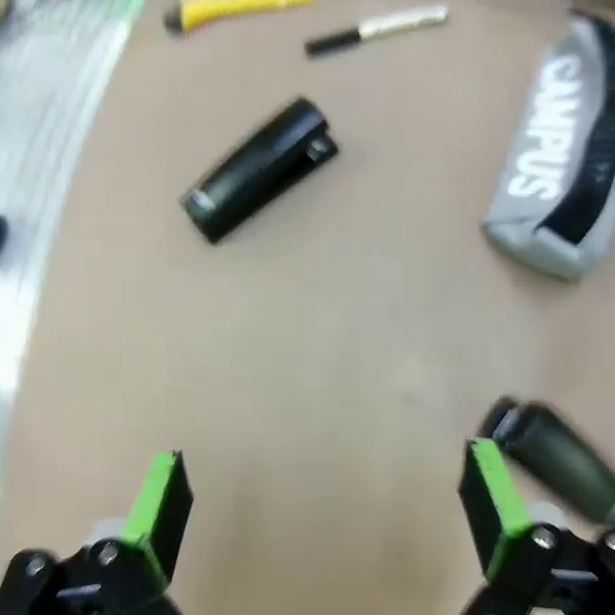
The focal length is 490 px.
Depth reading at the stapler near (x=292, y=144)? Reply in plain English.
About 31.3 centimetres from the camera.
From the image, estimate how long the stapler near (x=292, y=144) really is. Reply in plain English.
11.1 centimetres or so.
